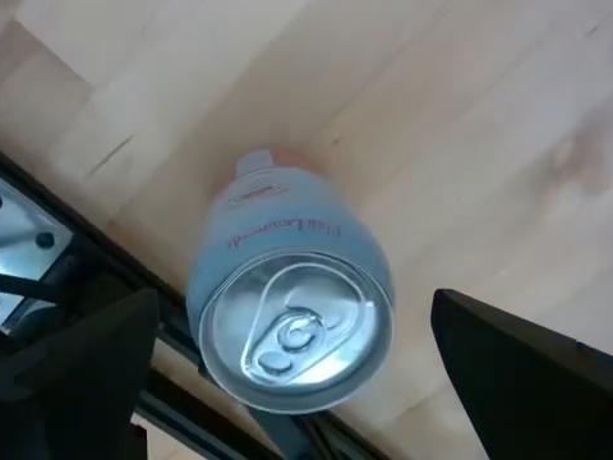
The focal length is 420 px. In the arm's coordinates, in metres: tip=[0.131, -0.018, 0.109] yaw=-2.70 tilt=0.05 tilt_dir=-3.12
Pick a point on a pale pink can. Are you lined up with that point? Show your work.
Pale pink can: pixel (290, 313)
Where the gripper would land: (290, 304)
Gap right in the picture ≈ 0.000 m
Gap up in the picture ≈ -0.002 m
Picture right, in the arm's axes = (cos(yaw), sin(yaw)) = (cos(-2.70), sin(-2.70)) = (-0.904, -0.427)
Picture up, in the arm's axes = (-sin(yaw), cos(yaw)) = (0.427, -0.904)
Move = gap right · picture right + gap up · picture up = 0.000 · (-0.904, -0.427) + (-0.002) · (0.427, -0.904) = (-0.001, 0.002) m
New position = tip + move = (0.131, -0.018) + (-0.001, 0.002) = (0.130, -0.016) m
Distance to move = √((-0.001)² + 0.002²) = 0.002 m
Lined up (within 0.02 m)? 0.002 < 0.02, so yes
